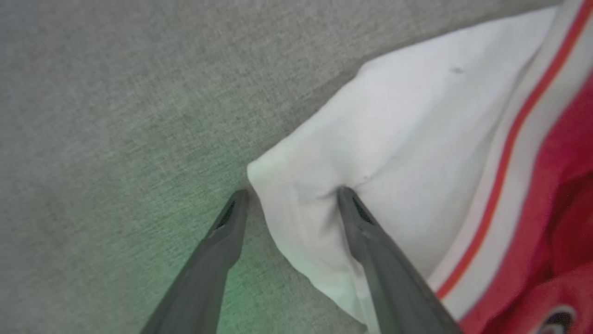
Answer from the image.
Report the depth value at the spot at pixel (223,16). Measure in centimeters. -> About 9.4 centimeters from the camera.
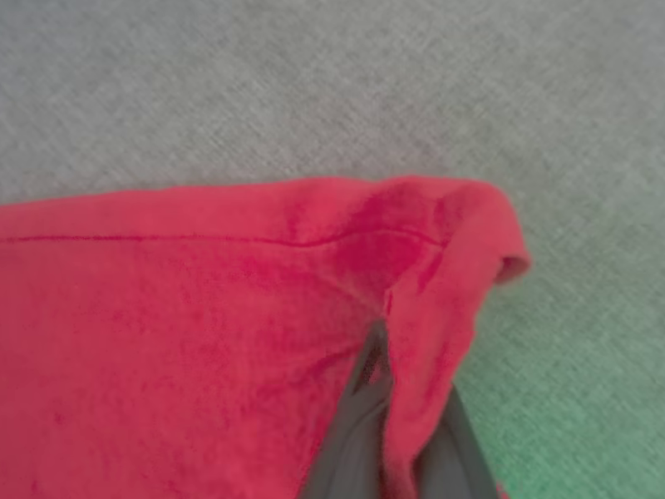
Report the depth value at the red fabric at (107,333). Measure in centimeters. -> About 11.7 centimeters from the camera.
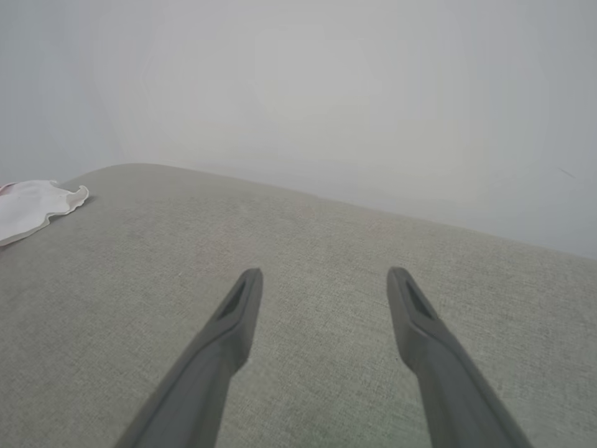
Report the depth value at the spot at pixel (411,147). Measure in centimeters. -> About 45.2 centimeters from the camera.
